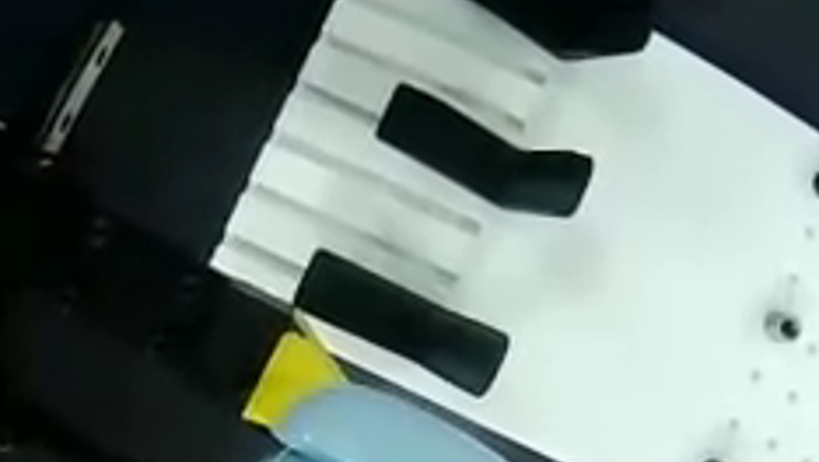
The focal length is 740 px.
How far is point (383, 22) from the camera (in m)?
0.246
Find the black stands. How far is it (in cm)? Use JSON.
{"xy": [474, 155], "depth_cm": 22.8}
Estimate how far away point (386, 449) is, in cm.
12.0
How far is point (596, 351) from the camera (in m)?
0.246
